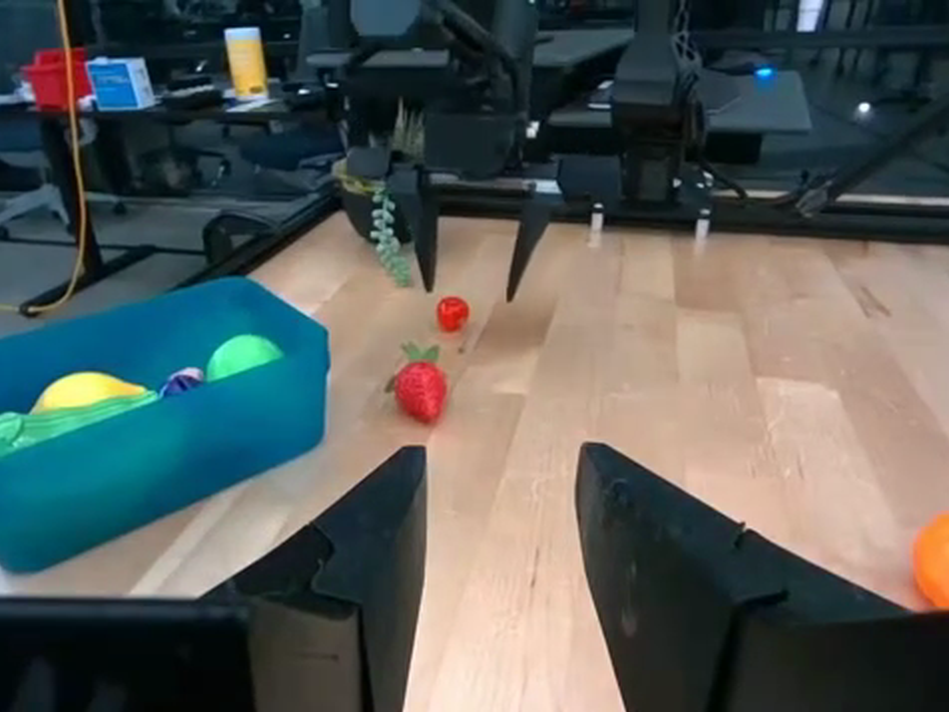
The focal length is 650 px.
1. Pulled directly away from the camera, would the small red fruit at x=451, y=310 lead the way ahead of the blue tupperware?
Yes
2. If the red strawberry at x=419, y=387 were nudged slightly to the left in the image, would the gap between it and the blue tupperware in the photo shrink?
Yes
3. Which side of the frame, right or left, would you cut away to lose the blue tupperware while keeping the small red fruit at x=451, y=310?
Left
4. If a banner gradually covered the image from the top down, which of the blue tupperware or the small red fruit at x=451, y=310 would be hidden first?
The small red fruit
5. If both were the same real size, which would look bigger in the photo: the blue tupperware or the small red fruit at x=451, y=310?
The blue tupperware
6. Pushing a blind up over this picture from the bottom, which disappears first: the small red fruit at x=451, y=310 or the blue tupperware?
The blue tupperware
